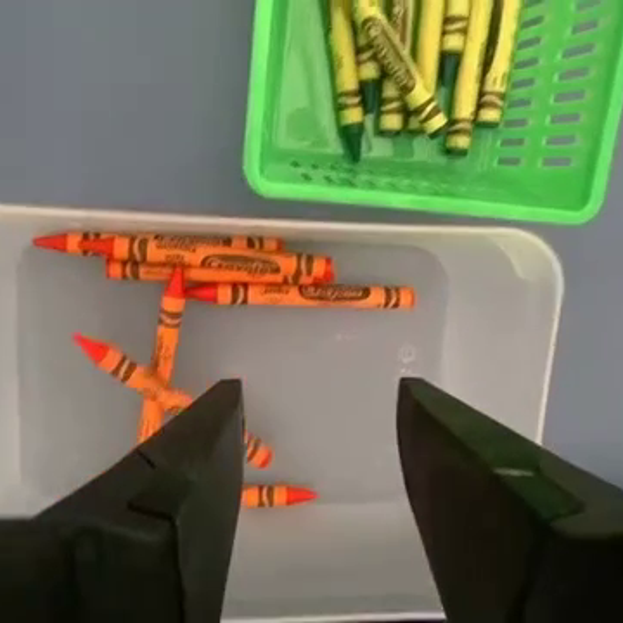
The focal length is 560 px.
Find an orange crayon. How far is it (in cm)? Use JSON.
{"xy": [322, 295], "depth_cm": 21.5}
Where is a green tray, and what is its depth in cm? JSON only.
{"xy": [530, 175], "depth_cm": 19.1}
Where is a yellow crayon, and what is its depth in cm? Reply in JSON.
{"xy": [391, 54], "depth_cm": 19.6}
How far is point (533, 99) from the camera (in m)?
0.194
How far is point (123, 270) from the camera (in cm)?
20.4
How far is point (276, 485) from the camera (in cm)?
23.3
